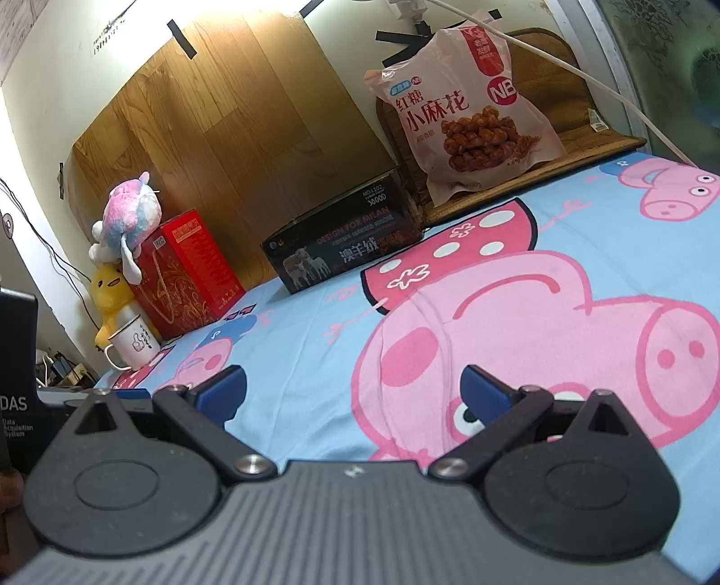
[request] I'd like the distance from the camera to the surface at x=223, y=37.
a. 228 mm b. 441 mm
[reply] b.
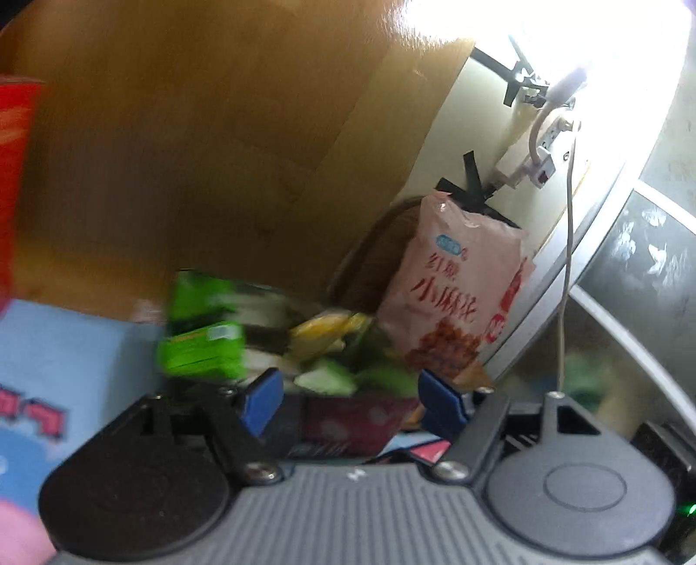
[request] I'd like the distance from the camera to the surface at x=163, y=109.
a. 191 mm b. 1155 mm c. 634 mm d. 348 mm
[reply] a.
